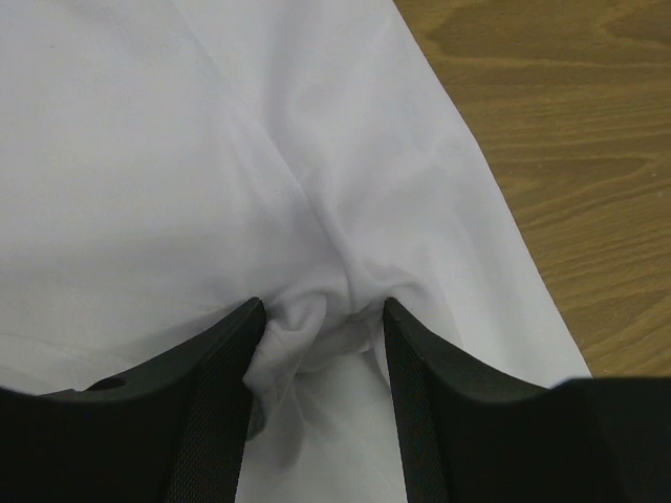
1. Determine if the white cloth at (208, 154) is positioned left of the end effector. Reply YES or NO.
YES
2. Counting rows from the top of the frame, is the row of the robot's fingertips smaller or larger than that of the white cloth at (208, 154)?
The row number is larger for the robot's fingertips.
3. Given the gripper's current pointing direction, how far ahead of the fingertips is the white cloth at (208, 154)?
Close to 4 cm.
